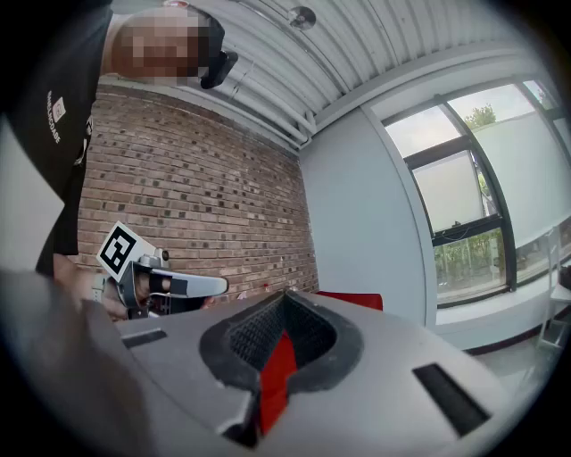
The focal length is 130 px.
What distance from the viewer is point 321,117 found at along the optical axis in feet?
4.628

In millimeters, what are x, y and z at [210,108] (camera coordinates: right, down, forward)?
(-717, -1130, 950)

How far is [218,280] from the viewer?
0.519 feet

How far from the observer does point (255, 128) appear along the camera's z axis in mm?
1326

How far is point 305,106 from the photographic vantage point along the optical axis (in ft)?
4.516

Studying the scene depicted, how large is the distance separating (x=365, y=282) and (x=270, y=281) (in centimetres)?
84.4

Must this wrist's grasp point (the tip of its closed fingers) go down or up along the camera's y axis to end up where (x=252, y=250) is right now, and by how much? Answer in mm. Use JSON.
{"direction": "down", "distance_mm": 131}

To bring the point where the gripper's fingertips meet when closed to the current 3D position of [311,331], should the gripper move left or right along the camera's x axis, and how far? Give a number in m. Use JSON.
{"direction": "right", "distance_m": 0.024}

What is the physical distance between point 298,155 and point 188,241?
1764 millimetres

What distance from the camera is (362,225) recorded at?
1149 mm

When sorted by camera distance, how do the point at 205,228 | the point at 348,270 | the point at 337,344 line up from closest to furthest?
the point at 337,344 < the point at 205,228 < the point at 348,270

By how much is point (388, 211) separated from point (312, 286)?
1.039 metres

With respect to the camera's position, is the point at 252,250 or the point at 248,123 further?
the point at 248,123

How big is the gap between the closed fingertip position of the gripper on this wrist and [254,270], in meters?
0.906

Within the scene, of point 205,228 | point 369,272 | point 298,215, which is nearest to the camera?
point 205,228

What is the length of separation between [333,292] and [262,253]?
0.856 metres

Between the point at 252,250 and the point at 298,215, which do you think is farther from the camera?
the point at 298,215

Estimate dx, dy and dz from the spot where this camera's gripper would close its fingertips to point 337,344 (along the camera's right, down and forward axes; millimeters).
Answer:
(30, -2, -62)

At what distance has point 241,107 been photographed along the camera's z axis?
3.359 ft

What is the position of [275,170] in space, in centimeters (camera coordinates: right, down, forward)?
(-10.0, -58.8, 138.3)

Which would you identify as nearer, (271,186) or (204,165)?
(204,165)

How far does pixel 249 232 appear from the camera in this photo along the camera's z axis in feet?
3.261

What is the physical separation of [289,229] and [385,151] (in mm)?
1219

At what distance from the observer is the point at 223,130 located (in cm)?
102.4

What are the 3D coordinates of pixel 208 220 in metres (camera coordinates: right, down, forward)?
(-0.490, -0.030, 0.798)

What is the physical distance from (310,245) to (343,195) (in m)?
0.641

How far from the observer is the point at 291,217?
1.371 meters
